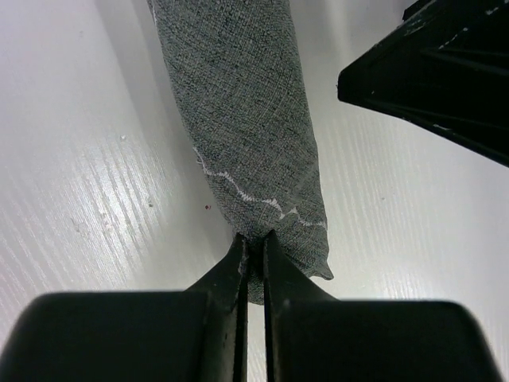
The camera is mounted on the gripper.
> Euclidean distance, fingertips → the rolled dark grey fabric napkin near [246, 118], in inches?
2.1in.
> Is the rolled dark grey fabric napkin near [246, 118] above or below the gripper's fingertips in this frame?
Above.
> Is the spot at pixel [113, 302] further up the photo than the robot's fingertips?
No.
